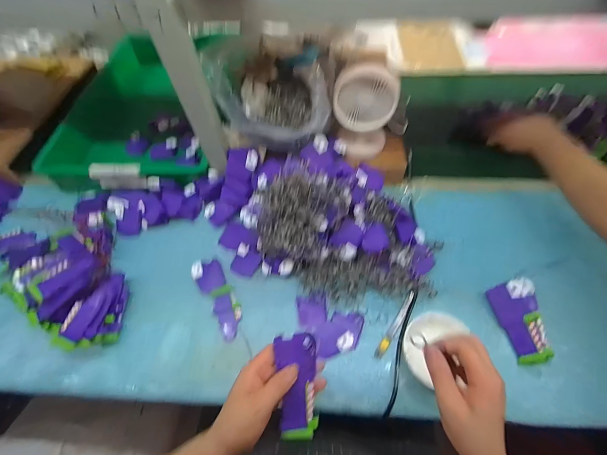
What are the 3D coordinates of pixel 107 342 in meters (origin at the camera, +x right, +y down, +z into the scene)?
(-0.324, 0.191, 0.505)

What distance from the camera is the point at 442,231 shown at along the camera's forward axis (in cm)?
57.3

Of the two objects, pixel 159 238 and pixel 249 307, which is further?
pixel 159 238

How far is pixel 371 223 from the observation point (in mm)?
524

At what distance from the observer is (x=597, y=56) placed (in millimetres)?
900

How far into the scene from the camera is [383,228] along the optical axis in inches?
20.49

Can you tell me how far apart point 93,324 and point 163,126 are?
1.624 ft

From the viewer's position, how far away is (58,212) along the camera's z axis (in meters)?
0.670

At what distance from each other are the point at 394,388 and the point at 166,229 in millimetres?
512

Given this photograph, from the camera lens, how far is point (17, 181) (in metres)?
0.687

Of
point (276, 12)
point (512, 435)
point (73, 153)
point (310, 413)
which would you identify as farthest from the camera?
point (512, 435)

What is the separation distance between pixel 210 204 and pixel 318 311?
31.5 centimetres

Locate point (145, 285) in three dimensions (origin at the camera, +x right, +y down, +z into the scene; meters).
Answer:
(-0.294, 0.108, 0.566)

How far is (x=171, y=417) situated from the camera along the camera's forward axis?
3.008 ft

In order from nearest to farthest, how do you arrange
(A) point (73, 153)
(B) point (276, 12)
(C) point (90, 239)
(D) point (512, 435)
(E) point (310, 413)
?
(E) point (310, 413)
(B) point (276, 12)
(C) point (90, 239)
(A) point (73, 153)
(D) point (512, 435)

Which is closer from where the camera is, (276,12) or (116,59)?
(276,12)

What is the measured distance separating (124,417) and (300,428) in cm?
84.0

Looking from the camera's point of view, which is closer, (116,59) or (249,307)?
(249,307)

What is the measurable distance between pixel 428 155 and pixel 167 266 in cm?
64.3

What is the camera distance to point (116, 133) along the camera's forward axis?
0.784m

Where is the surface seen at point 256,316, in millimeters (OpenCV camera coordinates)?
(-80, 152, 520)

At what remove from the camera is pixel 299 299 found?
52.6 centimetres

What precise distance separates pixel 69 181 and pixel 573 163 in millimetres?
988
